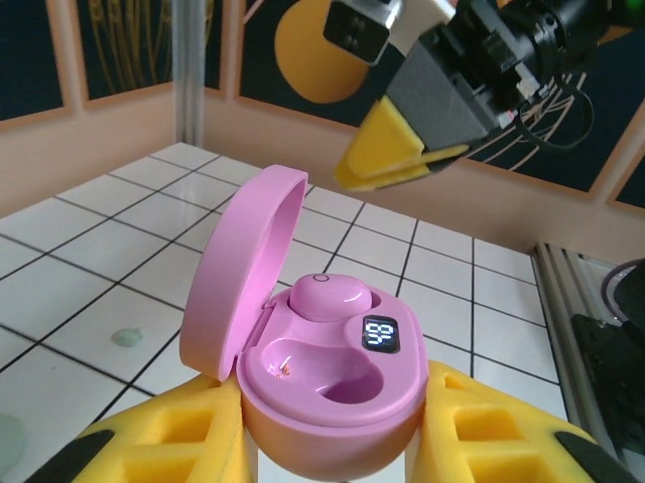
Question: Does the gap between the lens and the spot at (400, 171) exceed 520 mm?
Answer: No.

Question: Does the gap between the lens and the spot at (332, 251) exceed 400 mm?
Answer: Yes.

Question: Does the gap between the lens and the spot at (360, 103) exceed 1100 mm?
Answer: No.

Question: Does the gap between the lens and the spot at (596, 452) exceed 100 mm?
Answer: No.

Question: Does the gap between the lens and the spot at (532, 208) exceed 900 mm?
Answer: No.

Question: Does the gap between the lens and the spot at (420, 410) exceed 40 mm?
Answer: Yes.

